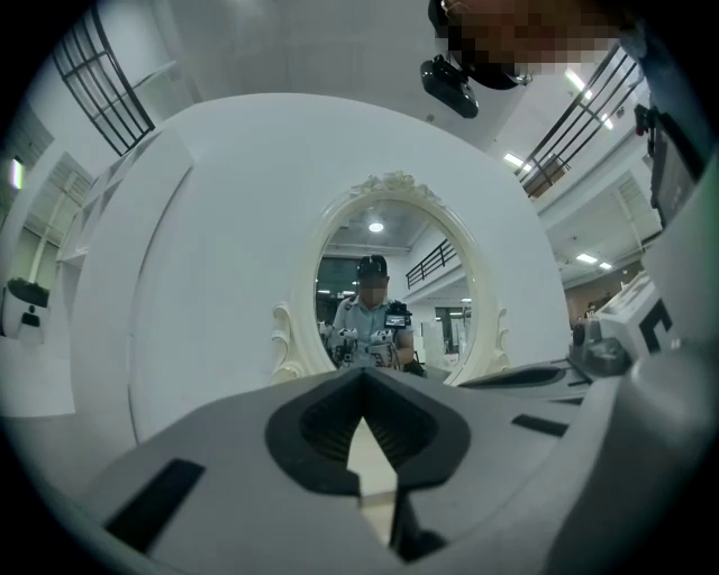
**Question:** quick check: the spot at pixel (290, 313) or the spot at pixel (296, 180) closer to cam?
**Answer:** spot at pixel (290, 313)

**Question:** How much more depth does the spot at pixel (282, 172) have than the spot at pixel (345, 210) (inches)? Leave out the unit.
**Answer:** 2.9

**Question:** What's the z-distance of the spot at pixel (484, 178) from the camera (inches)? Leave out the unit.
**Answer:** 24.1

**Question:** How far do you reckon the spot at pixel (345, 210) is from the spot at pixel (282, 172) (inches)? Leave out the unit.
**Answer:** 12.6

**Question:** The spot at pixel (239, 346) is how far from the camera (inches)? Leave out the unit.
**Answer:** 13.9

